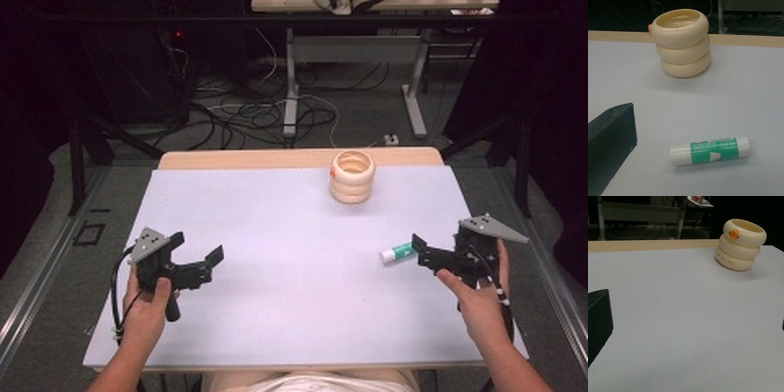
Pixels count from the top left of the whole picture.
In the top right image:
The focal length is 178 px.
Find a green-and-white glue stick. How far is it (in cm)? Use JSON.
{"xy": [709, 149], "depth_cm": 21.1}
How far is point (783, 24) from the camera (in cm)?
178.2
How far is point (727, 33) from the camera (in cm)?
177.5
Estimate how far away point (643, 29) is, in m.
1.61
